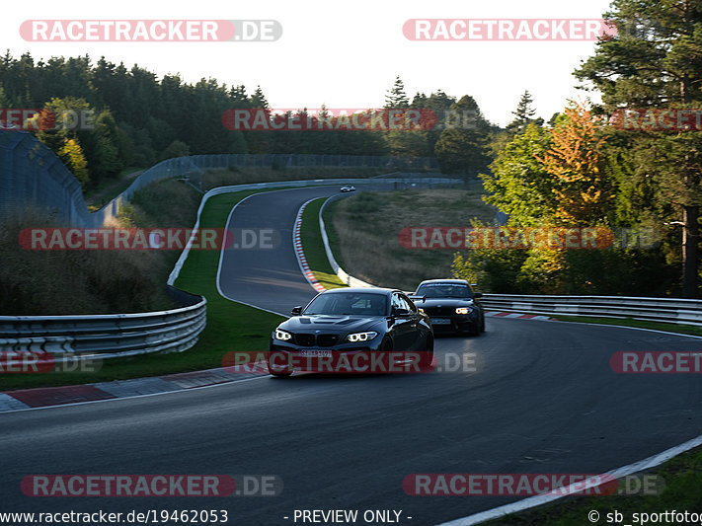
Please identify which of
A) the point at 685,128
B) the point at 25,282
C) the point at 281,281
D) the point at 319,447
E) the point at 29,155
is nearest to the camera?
the point at 319,447

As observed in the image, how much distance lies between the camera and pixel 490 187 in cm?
5267

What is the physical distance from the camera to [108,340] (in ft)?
44.9

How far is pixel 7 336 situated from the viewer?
11992 mm

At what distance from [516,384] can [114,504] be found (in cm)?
774

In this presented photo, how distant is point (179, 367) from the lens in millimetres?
13495

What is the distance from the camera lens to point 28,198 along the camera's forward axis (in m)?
18.4

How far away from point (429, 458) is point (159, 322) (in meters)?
9.81

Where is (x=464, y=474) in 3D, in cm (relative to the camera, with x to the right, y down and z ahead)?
(91, 170, 626)

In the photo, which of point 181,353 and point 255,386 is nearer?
point 255,386

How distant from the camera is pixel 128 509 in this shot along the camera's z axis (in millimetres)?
5197

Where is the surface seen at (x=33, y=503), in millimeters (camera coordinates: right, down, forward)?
(-2150, 1629, 5256)

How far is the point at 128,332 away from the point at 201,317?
6.32 meters

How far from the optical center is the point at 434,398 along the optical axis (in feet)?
34.4

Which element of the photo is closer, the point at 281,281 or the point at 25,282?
the point at 25,282

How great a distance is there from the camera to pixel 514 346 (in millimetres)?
18267

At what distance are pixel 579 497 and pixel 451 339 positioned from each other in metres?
15.5

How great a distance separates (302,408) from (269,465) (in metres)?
3.08

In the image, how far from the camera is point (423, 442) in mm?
7507

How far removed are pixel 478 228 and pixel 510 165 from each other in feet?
19.9

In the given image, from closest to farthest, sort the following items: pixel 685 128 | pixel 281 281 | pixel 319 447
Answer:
pixel 319 447, pixel 685 128, pixel 281 281

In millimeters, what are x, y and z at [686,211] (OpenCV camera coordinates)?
(14063, -2150, 32688)
